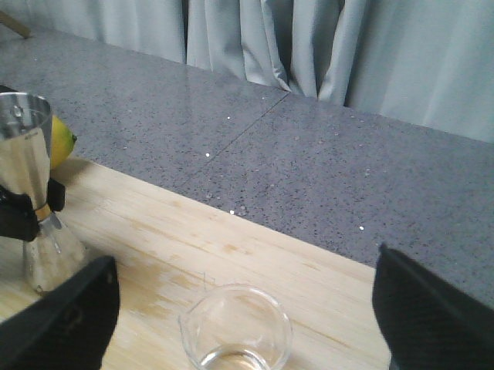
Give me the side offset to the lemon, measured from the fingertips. left: 157 millimetres
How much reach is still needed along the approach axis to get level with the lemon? 223 millimetres
